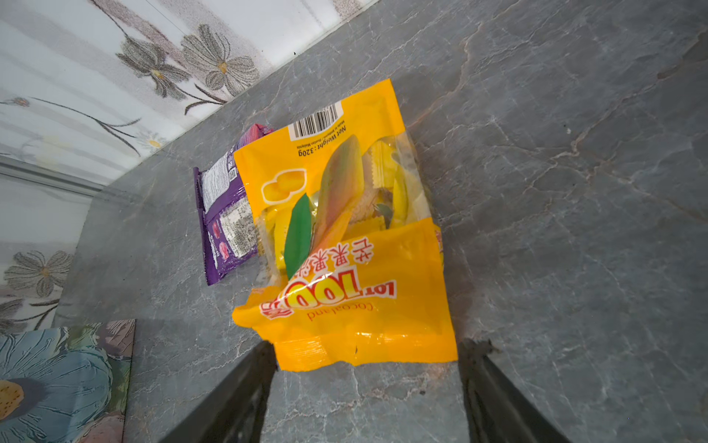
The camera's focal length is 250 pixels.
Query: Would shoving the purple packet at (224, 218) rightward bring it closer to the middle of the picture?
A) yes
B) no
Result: A
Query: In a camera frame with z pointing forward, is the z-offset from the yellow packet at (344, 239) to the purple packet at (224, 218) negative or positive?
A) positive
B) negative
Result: A
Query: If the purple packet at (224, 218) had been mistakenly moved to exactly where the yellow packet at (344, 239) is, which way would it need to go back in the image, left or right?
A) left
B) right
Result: A
